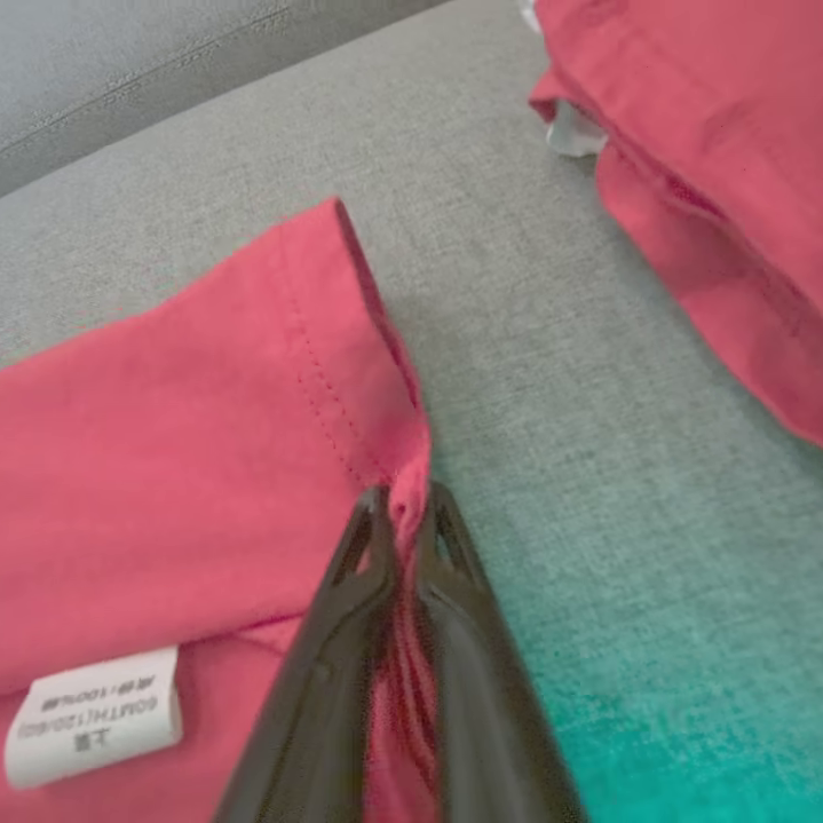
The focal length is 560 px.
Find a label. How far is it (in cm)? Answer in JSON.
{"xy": [100, 715], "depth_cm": 9.1}
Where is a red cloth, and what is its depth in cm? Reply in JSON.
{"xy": [89, 517], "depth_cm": 11.2}
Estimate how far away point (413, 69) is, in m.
0.204
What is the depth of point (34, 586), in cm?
10.7
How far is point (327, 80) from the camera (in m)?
0.220
